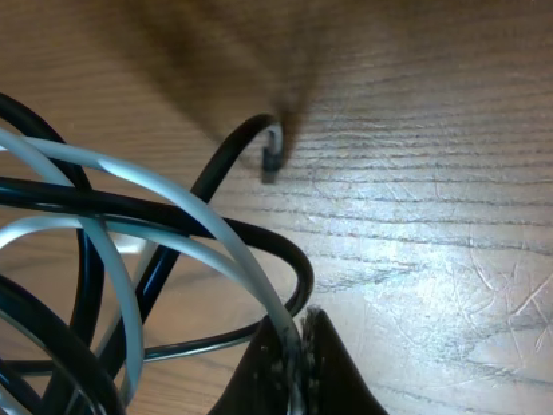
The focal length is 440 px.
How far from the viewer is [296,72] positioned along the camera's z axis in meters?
0.17

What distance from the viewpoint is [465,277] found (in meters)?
0.18

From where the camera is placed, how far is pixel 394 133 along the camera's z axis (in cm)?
16.6

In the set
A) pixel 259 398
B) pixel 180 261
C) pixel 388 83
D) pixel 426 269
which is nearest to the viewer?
pixel 259 398

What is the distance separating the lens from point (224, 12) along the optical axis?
16.9 cm

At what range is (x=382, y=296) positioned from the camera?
19.7 centimetres

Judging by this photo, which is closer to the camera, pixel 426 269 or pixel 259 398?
pixel 259 398

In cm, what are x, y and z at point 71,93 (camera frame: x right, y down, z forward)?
(-9.8, -5.5, 20.9)

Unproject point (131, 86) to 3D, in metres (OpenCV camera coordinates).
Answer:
(-0.065, -0.055, 0.196)

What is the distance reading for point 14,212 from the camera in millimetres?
258

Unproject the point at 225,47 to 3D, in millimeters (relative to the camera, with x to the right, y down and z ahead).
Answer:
(-20, -65, 175)

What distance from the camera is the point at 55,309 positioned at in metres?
0.28

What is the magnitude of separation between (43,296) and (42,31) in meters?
0.17

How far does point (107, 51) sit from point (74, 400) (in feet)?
0.51

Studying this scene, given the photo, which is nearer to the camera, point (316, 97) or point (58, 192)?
point (58, 192)

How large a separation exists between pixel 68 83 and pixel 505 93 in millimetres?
189

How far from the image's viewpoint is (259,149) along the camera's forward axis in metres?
0.19

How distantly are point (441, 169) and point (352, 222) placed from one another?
0.04 m

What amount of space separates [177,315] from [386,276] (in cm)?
12.1

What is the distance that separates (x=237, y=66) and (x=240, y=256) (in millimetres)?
108

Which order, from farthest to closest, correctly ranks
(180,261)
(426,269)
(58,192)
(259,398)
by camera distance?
(180,261) > (426,269) > (58,192) > (259,398)

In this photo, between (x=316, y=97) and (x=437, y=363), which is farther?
(x=437, y=363)

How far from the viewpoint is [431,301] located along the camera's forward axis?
0.19 metres
